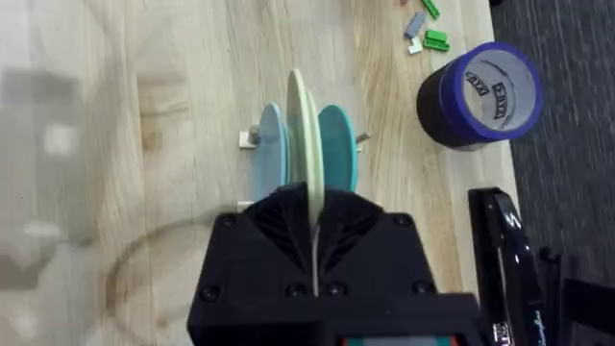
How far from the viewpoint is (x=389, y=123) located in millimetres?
391

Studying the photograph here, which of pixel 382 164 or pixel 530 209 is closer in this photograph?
pixel 382 164

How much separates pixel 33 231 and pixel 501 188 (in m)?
0.482

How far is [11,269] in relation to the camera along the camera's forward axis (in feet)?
1.012

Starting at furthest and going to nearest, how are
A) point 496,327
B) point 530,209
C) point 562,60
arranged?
1. point 562,60
2. point 530,209
3. point 496,327

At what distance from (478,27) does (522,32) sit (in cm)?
133.1

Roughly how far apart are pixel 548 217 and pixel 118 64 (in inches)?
63.31

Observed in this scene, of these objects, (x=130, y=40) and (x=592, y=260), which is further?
(x=592, y=260)

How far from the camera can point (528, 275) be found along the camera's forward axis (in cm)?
34.9

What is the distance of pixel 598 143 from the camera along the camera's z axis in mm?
1511

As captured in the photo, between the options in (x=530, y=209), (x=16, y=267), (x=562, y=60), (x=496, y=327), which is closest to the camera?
(x=16, y=267)

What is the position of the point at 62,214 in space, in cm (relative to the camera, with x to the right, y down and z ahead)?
(-22.7, 4.3, 32.0)

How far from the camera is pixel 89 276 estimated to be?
1.049 ft

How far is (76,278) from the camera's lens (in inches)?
12.51

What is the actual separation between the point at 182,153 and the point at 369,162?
0.636ft

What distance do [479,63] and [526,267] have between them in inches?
8.43

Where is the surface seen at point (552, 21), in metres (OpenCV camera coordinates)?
(1.045, -0.637, 1.525)

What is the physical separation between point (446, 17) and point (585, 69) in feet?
5.079

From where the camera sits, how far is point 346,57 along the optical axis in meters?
0.388

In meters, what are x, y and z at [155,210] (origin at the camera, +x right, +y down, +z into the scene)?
(-0.150, 0.040, 0.336)

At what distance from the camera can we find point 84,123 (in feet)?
1.083

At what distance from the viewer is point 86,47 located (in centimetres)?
33.7

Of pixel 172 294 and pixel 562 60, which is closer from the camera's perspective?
pixel 172 294
